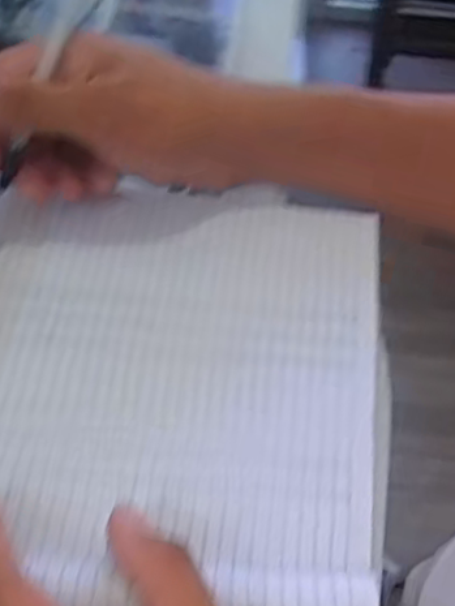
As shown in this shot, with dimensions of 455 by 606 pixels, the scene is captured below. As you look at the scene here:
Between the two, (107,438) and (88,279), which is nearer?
(107,438)

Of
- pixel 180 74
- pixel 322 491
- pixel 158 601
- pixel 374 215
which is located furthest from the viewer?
pixel 374 215

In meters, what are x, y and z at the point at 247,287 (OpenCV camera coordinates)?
(0.010, -0.008, 0.401)

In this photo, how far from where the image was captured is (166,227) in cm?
42.3

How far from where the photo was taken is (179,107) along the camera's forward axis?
0.38 m

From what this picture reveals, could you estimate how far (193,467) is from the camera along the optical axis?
355mm

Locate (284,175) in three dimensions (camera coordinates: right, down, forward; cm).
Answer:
(3.0, -6.5, 42.3)

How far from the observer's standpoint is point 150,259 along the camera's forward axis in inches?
16.20

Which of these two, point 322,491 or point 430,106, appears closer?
point 322,491

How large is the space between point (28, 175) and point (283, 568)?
21.2cm

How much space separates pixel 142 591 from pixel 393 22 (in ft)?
5.23

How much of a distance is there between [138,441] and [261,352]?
66 mm

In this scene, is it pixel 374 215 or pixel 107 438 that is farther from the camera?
pixel 374 215

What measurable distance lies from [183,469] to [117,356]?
62 mm

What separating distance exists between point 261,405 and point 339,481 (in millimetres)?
47

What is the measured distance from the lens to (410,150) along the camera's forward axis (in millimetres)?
412

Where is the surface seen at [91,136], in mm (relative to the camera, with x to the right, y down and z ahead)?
(-60, -76, 382)

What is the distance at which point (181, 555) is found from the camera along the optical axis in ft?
1.02

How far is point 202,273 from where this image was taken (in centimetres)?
40.7

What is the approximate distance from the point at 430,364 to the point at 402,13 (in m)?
0.72

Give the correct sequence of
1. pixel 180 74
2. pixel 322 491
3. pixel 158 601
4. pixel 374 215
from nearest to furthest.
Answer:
pixel 158 601, pixel 322 491, pixel 180 74, pixel 374 215

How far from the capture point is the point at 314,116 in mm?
407

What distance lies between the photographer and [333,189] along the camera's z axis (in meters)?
0.43
